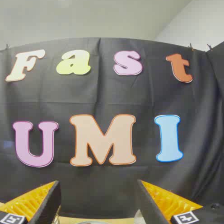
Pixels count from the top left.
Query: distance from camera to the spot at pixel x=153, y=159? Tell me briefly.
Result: Seen from the camera, the spot at pixel x=153, y=159 lies at a depth of 72.6 centimetres.
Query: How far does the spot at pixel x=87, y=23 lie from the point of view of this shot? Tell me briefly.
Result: The spot at pixel x=87, y=23 sits 150.5 centimetres from the camera.
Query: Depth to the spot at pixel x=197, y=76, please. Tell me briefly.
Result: Along the camera's viewing axis, the spot at pixel x=197, y=76 is 84.0 centimetres out.
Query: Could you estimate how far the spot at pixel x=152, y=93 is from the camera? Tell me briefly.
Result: The spot at pixel x=152, y=93 has a depth from the camera of 82.0 centimetres.
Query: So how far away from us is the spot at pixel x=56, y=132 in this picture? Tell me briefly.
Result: In camera coordinates, the spot at pixel x=56, y=132 has a depth of 75.3 centimetres.
